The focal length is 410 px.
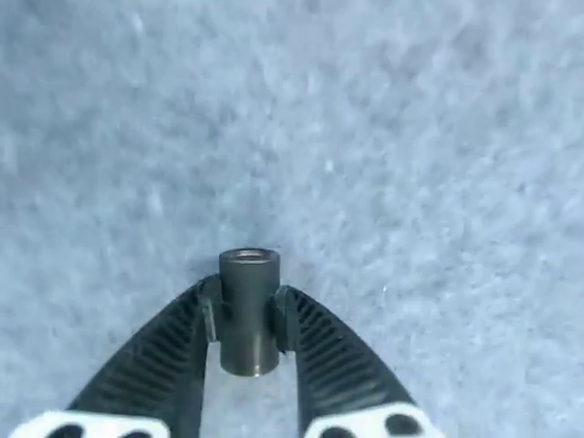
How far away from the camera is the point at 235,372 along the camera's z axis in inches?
4.72

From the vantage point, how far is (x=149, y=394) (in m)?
0.082

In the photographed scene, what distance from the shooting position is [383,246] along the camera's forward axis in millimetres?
132

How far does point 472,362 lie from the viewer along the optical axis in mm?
144

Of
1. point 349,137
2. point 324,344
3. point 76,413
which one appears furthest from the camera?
point 349,137

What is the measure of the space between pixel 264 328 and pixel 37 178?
0.273 ft

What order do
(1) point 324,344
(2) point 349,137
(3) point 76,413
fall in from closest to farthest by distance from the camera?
(3) point 76,413 < (1) point 324,344 < (2) point 349,137

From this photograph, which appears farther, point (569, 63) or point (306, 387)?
point (569, 63)

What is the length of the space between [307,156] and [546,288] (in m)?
0.088

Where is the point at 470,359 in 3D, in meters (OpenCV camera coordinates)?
(0.060, 0.049, 0.144)

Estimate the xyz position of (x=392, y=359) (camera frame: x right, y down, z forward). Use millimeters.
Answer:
(33, 49, 145)

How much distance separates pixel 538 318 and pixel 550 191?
0.044 meters

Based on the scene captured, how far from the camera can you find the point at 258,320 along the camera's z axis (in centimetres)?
11.7

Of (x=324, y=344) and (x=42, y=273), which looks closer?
(x=324, y=344)

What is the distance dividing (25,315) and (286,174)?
103 mm

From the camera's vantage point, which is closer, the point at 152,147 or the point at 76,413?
the point at 76,413

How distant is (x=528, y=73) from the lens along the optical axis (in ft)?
0.374

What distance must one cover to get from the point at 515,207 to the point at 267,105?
0.265ft

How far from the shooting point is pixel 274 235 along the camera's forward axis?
0.430ft

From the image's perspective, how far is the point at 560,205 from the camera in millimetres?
125

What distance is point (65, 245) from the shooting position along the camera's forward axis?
133 millimetres

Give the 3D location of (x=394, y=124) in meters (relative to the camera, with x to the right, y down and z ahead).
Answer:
(0.028, -0.028, 0.120)

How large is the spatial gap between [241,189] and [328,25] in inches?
2.07
